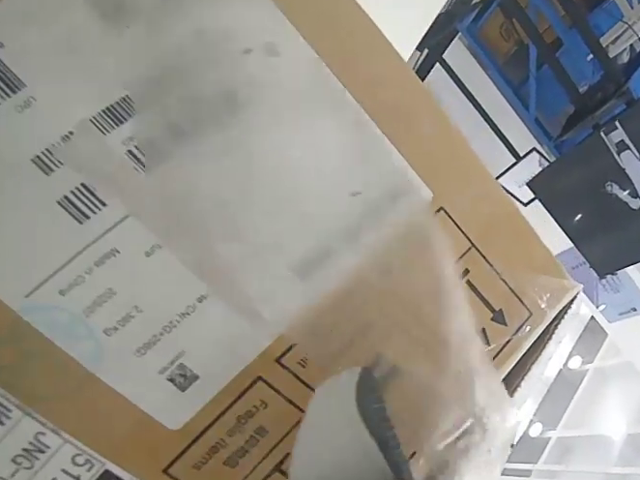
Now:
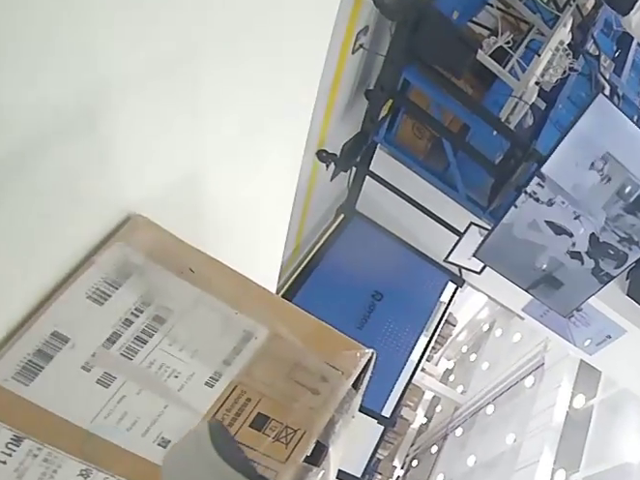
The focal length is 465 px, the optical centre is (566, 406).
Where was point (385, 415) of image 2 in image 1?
hidden
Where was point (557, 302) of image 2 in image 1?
[596, 258]
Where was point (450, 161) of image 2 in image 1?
[531, 74]
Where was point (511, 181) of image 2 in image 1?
[593, 116]
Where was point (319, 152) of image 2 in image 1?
hidden
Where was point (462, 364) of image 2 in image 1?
hidden
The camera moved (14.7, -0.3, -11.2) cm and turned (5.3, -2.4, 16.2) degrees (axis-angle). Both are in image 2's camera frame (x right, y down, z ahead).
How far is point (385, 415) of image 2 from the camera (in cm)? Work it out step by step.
Match in image 1: hidden, so can't triangulate
Depth ≈ 349.2 cm
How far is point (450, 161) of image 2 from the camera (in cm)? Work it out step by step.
Match in image 1: (531, 74)
Lens distortion: too large to triangulate
Depth ≈ 318.6 cm
